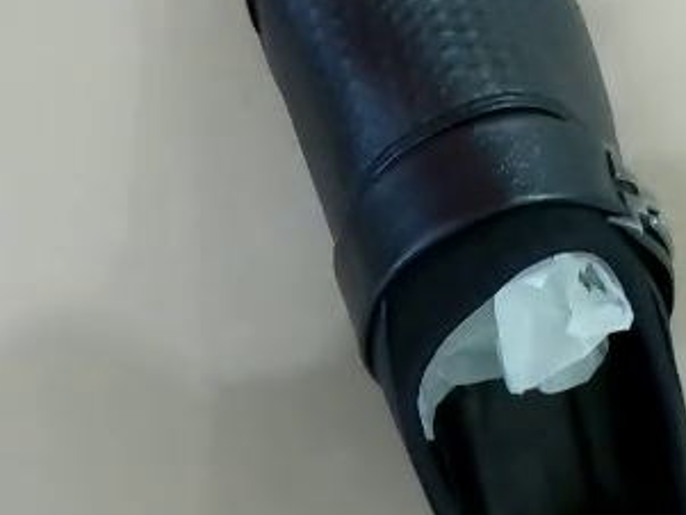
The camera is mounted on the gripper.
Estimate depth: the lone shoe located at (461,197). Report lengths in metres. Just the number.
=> 0.161
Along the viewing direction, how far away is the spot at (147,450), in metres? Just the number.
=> 0.263
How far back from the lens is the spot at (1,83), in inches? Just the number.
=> 9.8
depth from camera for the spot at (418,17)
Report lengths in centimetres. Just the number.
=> 18.2
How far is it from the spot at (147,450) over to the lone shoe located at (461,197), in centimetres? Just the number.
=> 15.4
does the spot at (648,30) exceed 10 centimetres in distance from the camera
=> yes
